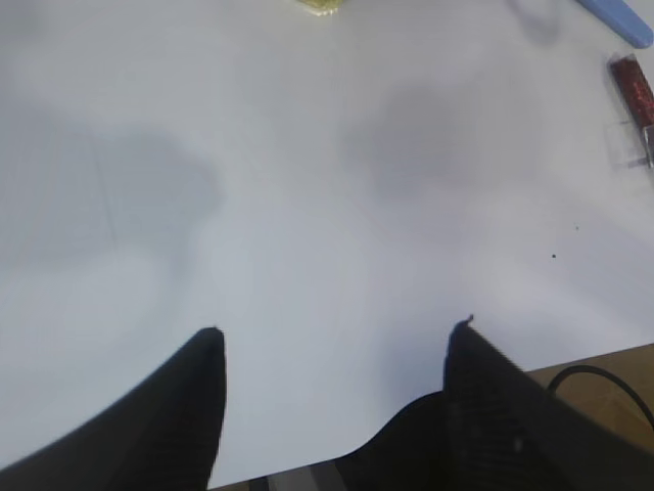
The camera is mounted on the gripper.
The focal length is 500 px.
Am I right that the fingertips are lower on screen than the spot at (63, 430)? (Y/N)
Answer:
N
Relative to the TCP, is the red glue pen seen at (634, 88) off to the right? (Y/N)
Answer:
Y
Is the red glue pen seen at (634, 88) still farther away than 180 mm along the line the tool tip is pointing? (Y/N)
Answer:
Y
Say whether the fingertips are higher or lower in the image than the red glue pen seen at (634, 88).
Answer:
lower
